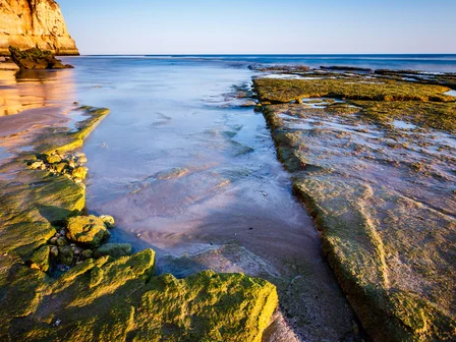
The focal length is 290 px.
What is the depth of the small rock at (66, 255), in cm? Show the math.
Opposite edges: (68, 245), (68, 266)
Physical size ≈ 24.7 cm
Apparent size = 266 - 245 = 21 px
Depth = focal length · physical size / apparent size = 290 · 24.7 / 21 = 341.1 cm
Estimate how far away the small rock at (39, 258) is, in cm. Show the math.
Opposite edges: (44, 244), (44, 271)
Physical size ≈ 30.1 cm
Apparent size = 271 - 244 = 27 px
Depth = focal length · physical size / apparent size = 290 · 30.1 / 27 = 323.3 cm
